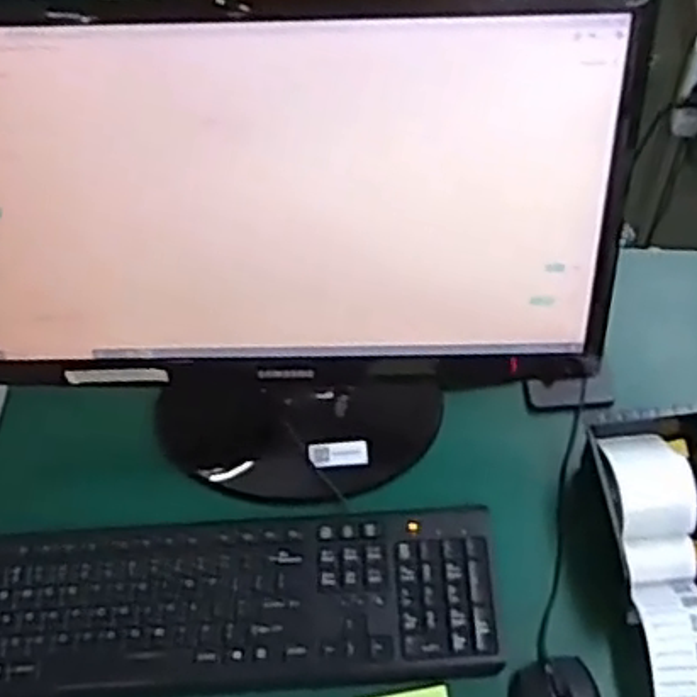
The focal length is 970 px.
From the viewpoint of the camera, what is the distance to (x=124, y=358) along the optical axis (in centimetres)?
80.6

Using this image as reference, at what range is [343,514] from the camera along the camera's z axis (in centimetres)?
83.2

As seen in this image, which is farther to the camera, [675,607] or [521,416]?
[521,416]

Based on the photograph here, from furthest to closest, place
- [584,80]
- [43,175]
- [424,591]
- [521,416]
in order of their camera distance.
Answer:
1. [521,416]
2. [424,591]
3. [43,175]
4. [584,80]

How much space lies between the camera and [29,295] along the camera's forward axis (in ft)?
2.528

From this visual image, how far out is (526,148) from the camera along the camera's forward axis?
0.701 m

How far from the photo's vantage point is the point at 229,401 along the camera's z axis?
87.7cm

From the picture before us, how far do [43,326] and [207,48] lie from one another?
10.23 inches

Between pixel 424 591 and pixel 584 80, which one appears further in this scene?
pixel 424 591

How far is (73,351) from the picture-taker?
794 mm

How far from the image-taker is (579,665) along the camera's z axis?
75.5cm

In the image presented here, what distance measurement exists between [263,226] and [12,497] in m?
0.345

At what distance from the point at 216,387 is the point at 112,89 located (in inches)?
11.38

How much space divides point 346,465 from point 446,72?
0.352m

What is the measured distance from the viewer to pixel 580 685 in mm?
741

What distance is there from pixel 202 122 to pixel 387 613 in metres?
0.410

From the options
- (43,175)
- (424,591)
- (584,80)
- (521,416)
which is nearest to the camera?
(584,80)

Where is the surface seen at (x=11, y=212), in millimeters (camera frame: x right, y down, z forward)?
(-249, -100, 730)

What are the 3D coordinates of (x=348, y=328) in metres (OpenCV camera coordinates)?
(0.000, -0.017, 0.811)

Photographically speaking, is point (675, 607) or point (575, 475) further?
point (575, 475)

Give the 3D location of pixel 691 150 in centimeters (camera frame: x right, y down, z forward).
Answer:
(55.5, -32.1, 157.3)

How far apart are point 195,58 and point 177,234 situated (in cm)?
14.4

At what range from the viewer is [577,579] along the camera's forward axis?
0.813 meters
